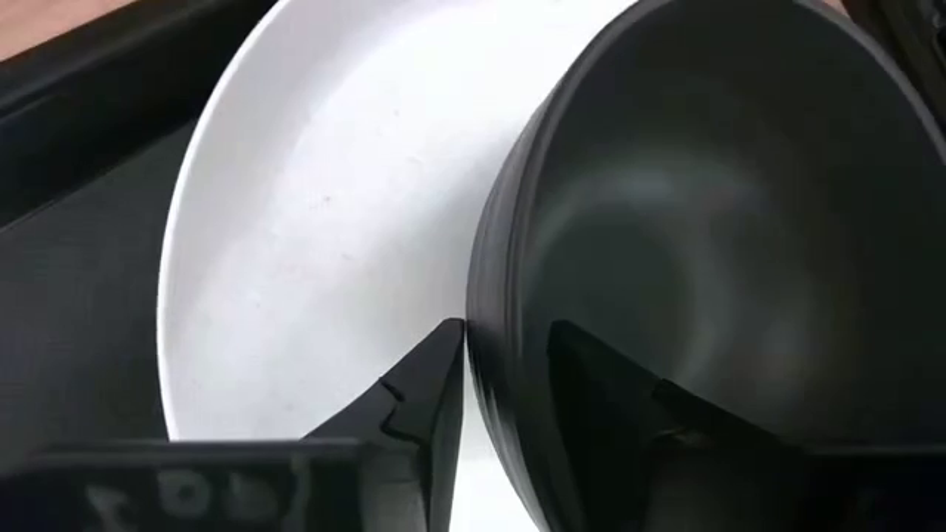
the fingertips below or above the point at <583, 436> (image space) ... above
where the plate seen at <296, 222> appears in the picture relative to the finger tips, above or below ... above
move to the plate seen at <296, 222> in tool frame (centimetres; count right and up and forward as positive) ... -5.6, 2.1, 2.7
